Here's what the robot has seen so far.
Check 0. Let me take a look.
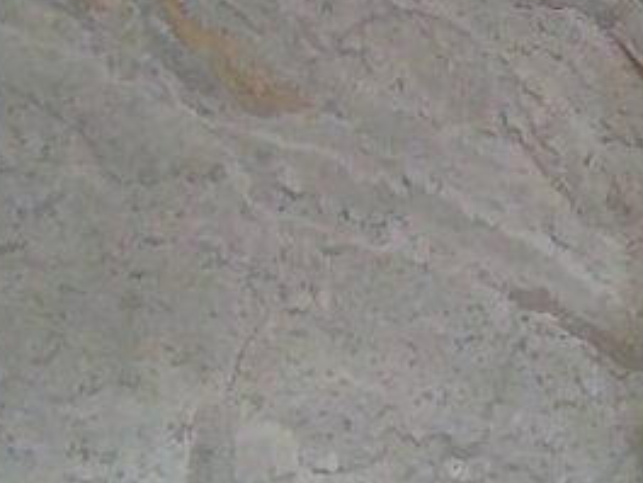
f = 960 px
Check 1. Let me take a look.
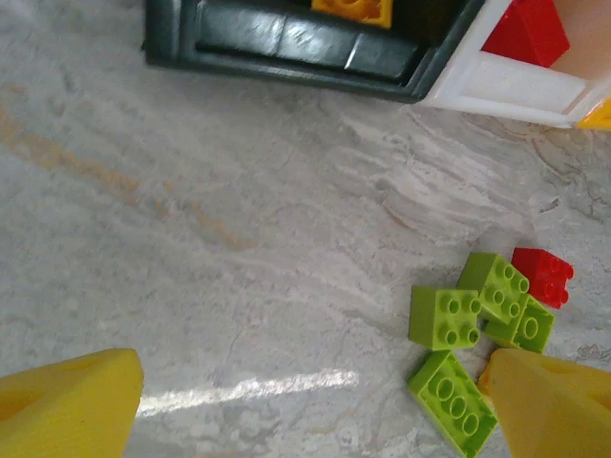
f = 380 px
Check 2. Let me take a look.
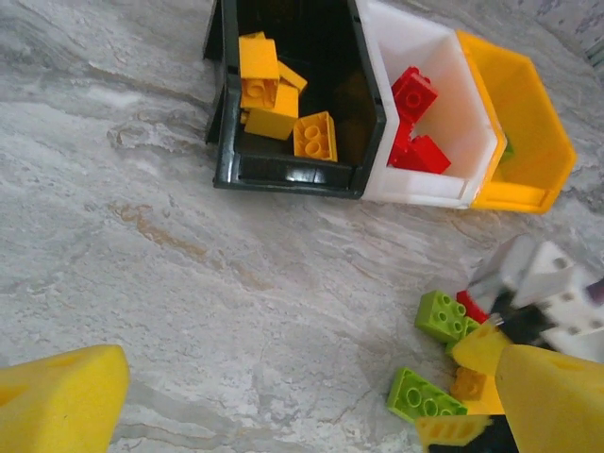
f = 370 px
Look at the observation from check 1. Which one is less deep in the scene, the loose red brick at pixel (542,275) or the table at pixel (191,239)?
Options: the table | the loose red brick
the table
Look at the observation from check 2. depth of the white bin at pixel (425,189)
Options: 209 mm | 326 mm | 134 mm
326 mm
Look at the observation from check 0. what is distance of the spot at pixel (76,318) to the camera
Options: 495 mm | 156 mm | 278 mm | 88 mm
156 mm
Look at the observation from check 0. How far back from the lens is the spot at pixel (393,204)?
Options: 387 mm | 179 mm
179 mm
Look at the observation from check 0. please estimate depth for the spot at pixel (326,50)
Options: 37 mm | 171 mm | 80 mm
171 mm
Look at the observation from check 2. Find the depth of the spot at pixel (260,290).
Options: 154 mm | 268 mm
268 mm
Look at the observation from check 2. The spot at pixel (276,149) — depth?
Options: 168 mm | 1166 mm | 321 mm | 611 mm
321 mm
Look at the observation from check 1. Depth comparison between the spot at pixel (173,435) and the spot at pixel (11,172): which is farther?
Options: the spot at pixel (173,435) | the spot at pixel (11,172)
the spot at pixel (173,435)
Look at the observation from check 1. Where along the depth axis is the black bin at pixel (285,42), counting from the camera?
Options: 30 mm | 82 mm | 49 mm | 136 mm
136 mm
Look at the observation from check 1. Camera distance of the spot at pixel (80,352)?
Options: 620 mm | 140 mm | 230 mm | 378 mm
140 mm
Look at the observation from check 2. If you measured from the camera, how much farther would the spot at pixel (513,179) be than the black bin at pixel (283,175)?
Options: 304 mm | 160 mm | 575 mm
160 mm
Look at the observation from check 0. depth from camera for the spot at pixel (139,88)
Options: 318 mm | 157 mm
157 mm
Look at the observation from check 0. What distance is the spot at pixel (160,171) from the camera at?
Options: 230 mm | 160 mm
160 mm
